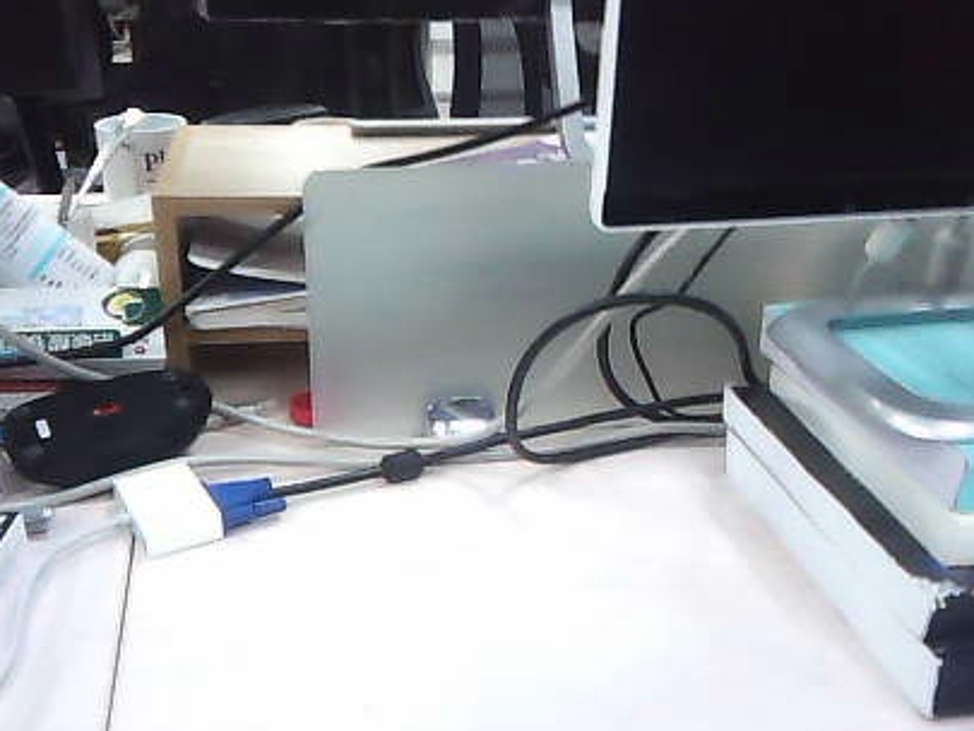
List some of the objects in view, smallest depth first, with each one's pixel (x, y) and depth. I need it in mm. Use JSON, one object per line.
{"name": "black cable", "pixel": [515, 436], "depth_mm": 593}
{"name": "white cup", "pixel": [140, 143], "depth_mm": 935}

